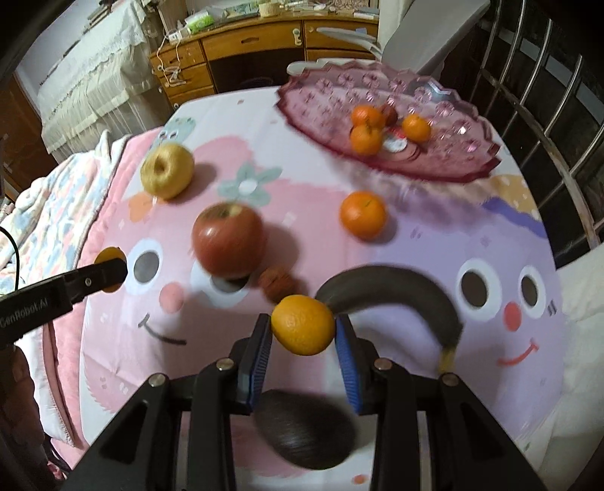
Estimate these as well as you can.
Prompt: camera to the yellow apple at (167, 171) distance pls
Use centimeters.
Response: 21.6

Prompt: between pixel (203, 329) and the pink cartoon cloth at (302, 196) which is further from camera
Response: pink cartoon cloth at (302, 196)

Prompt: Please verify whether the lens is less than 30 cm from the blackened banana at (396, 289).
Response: Yes

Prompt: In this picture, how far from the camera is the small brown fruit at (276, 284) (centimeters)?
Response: 17.7

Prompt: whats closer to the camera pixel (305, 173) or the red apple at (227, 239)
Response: red apple at (227, 239)

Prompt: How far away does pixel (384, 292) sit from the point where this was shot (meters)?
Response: 0.172

